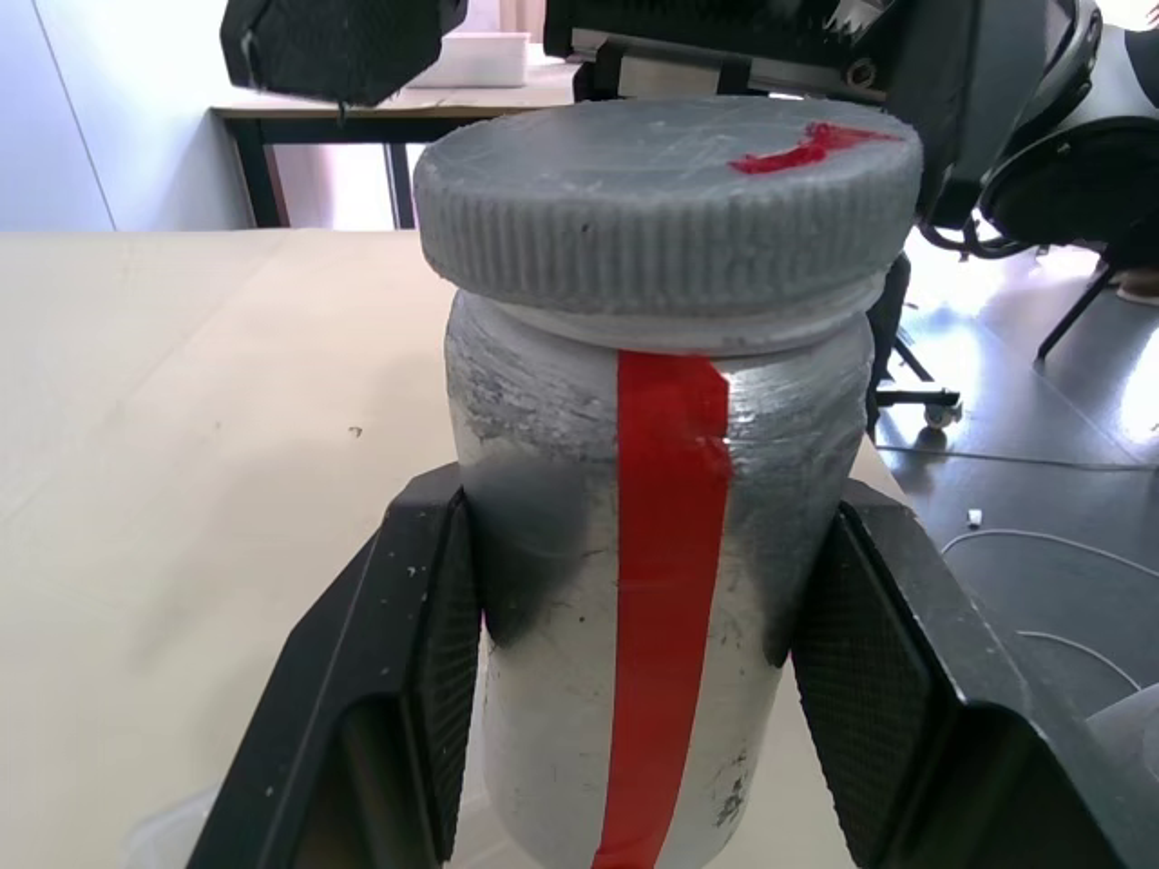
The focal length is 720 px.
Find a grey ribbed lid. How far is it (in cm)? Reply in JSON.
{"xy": [589, 207], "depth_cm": 5.5}
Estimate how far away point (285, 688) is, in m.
0.061
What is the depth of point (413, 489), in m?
0.082
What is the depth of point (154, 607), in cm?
27.3
